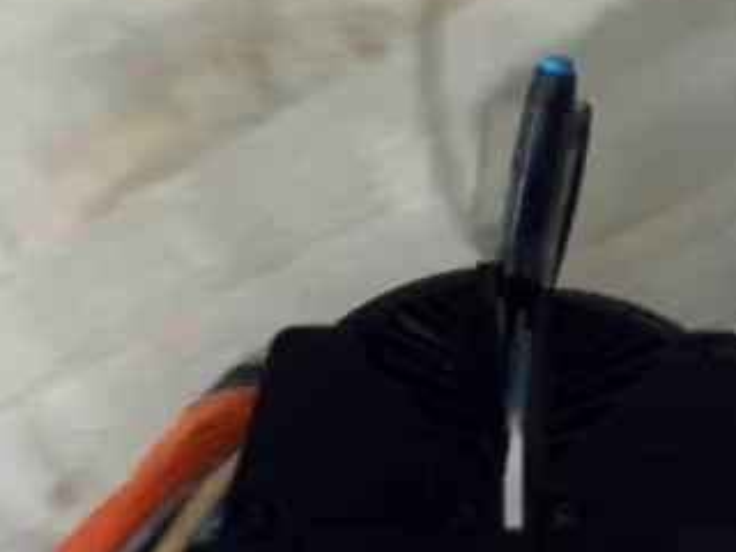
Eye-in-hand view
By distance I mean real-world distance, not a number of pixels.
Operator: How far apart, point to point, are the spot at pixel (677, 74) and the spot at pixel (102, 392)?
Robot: 24.1 cm
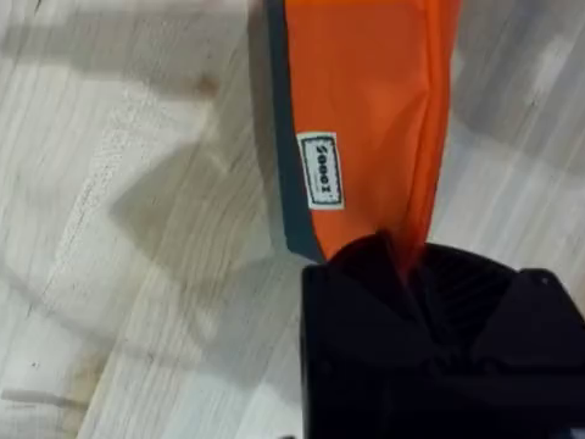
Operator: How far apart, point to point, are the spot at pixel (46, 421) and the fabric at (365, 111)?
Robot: 24.4 cm
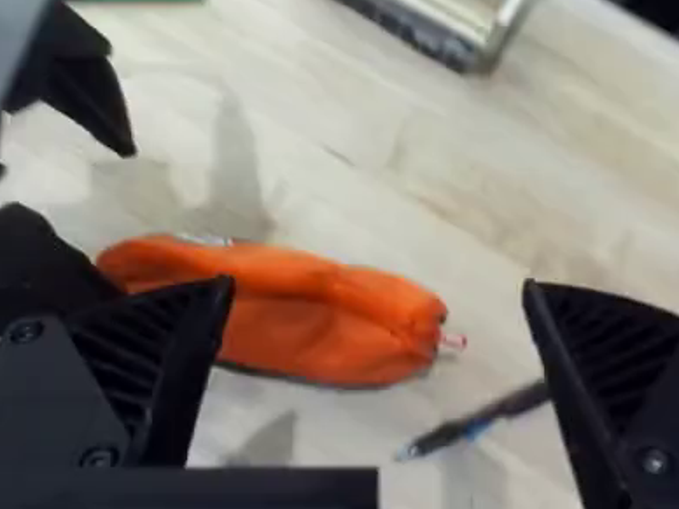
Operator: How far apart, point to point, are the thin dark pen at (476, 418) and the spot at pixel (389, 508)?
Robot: 8.8 cm
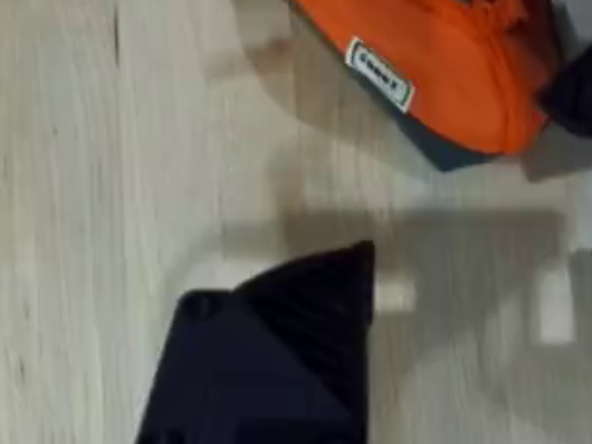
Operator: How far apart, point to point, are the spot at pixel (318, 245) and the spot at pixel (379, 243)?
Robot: 3.1 cm
